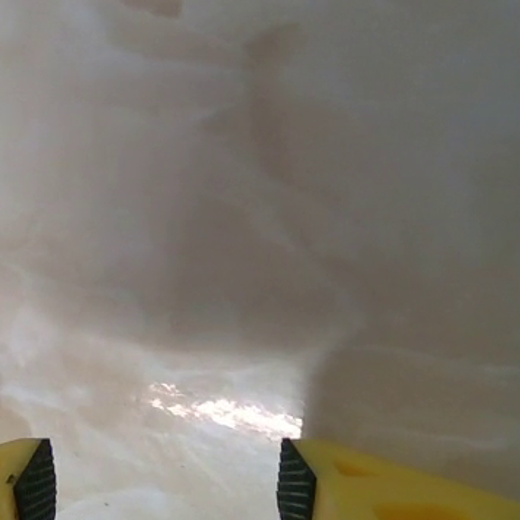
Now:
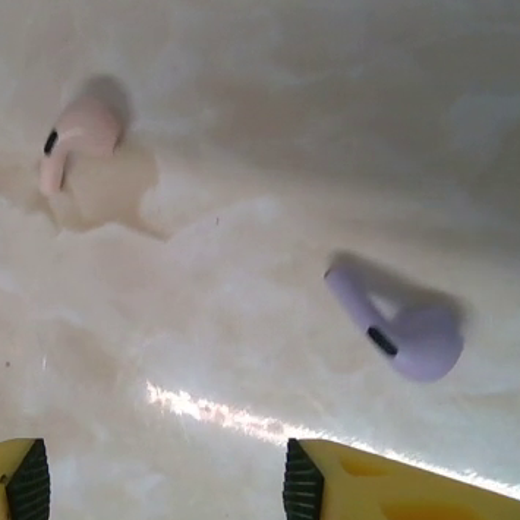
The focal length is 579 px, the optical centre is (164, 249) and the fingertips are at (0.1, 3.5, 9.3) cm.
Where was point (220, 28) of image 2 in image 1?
[75, 302]
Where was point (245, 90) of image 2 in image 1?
[113, 373]
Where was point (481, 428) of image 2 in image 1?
out of view
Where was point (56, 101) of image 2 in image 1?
out of view
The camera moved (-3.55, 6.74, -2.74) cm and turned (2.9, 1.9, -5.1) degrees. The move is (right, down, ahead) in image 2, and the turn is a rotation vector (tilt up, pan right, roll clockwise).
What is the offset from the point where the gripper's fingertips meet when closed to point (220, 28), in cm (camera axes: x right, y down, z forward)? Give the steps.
Match in image 1: (75, 302)
Lens distortion: small
Corrected for the turn = (75, 302) rotated by (-2.9, -1.9, 5.1) degrees = (49, 323)
Parallax in y = 323 - 28 = 295 px
Pixels from centre = 323 - 249 = 74 px
Depth = (focal length × move down - pixels from centre × move ahead) / parallax = (579 × 6.74 - 74 × (-2.74)) / 295 = (3902.46 - (-202.76)) / 295 = 4105.22 / 295 = 13.9 cm
Right of the camera = (x - centre x) × depth / focal length = (220 - 164) × 13.9 / 579 = 1.3 cm
Down from the camera = (y - centre y) × depth / focal length = (28 - 249) × 13.9 / 579 = -5.3 cm
From the fingertips = (right, down, depth) - fingertips = (1.3, -5.3, 13.9) - (0.1, 3.5, 9.3) = (1.2, -8.8, 4.6) cm
Between the fingers? no
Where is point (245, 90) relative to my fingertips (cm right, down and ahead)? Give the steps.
Match in image 1: (113, 373)
Lens distortion: small
Corrected for the turn = (113, 373) rotated by (-2.9, -1.9, 5.1) degrees = (81, 399)
Parallax in y = 399 - 90 = 309 px
Pixels from centre = 399 - 249 = 150 px
Depth = (focal length × move down - pixels from centre × move ahead) / parallax = (579 × 6.74 - 150 × (-2.74)) / 309 = (3902.46 - (-411)) / 309 = 4313.46 / 309 = 14.0 cm
Right of the camera = (x - centre x) × depth / focal length = (245 - 164) × 14.0 / 579 = 2.0 cm
Down from the camera = (y - centre y) × depth / focal length = (90 - 249) × 14.0 / 579 = -3.8 cm
From the fingertips = (right, down, depth) - fingertips = (2.0, -3.8, 14.0) - (0.1, 3.5, 9.3) = (1.9, -7.3, 4.7) cm
Between the fingers? no
